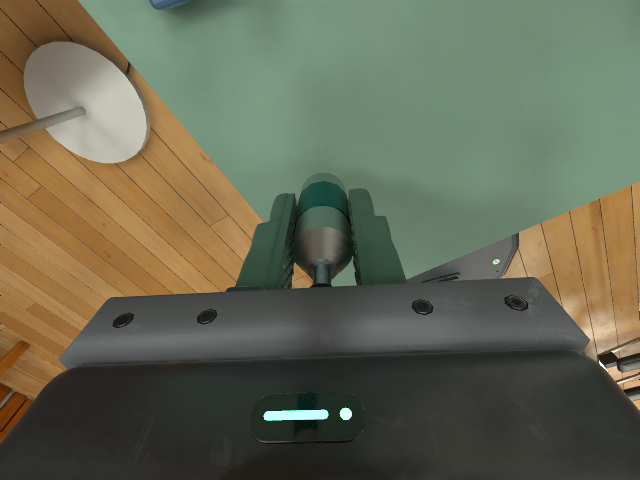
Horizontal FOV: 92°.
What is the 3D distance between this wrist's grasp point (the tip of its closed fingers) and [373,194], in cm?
7.0

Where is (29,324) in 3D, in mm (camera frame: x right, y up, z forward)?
(-1429, -416, 1514)

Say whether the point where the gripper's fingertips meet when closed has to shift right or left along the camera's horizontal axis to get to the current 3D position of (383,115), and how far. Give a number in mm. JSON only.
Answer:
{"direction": "right", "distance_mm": 38}

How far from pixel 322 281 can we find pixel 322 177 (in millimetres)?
74

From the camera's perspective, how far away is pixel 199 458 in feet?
0.156

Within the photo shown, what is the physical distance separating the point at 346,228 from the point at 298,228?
2.1 cm

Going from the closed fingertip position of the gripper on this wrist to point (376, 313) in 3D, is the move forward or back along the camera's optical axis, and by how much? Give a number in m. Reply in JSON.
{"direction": "back", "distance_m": 0.093}

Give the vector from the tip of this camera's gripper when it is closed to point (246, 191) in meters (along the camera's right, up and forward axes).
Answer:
(-0.054, 0.018, 0.058)

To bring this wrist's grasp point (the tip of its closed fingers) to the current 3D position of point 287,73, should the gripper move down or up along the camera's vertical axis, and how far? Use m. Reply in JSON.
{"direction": "up", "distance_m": 0.079}

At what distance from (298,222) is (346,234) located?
0.024m

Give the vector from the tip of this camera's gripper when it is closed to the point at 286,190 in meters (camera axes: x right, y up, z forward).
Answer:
(-0.026, 0.018, 0.057)

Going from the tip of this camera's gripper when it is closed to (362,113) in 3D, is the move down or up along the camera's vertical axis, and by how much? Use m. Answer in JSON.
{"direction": "up", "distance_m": 0.061}

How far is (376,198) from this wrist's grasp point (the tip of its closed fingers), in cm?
7.3

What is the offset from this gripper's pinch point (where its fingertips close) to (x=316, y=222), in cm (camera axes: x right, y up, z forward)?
(-0.3, -1.0, -3.5)

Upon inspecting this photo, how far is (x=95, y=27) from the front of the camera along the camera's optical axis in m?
0.830

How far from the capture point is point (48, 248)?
1.250m

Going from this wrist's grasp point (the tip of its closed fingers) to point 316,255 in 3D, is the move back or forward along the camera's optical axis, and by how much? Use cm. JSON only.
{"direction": "back", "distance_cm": 4.4}

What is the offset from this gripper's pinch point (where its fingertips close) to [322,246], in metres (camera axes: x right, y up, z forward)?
(-0.001, -0.020, -0.043)

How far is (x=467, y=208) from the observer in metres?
0.226

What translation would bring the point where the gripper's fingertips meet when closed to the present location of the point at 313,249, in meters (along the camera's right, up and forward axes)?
(-0.004, -0.021, -0.042)
